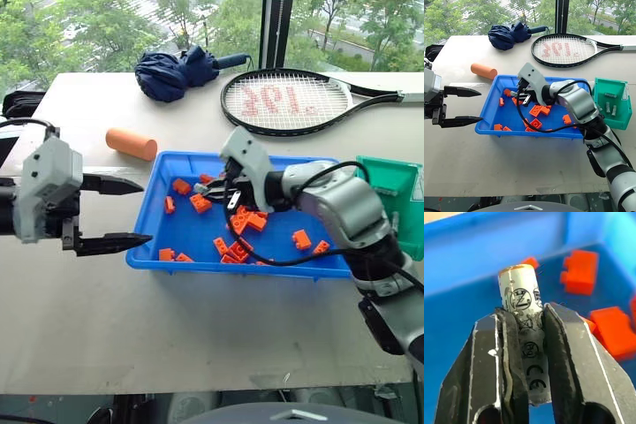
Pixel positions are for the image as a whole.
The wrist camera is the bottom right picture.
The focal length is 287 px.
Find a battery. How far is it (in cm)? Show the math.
Pixel: (524, 313)
Opposite edges: (514, 266), (543, 403)
Size in the image = √((543 − 514)² + (403 − 266)²) = 140 px
Actual size ≈ 4.8 cm
Depth = focal length × actual size / size in the image = 287 × 4.8 / 140 = 9.8 cm
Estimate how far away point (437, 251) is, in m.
0.201
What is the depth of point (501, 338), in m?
0.078
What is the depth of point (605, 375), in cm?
6.3
